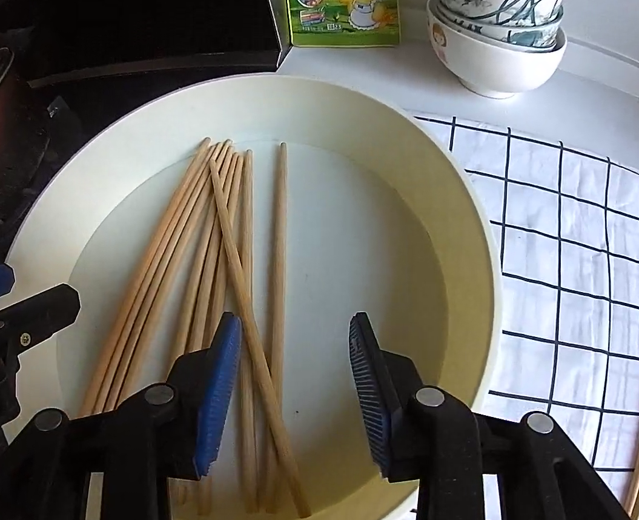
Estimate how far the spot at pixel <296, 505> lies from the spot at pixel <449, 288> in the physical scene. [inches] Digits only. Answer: 5.5
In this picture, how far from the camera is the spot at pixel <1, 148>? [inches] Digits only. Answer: 8.3
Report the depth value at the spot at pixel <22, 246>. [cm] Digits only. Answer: 19.4
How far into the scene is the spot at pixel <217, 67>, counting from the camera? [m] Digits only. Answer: 0.383
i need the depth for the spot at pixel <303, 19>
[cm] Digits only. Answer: 35.6
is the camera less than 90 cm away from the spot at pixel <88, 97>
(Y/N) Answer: Y.
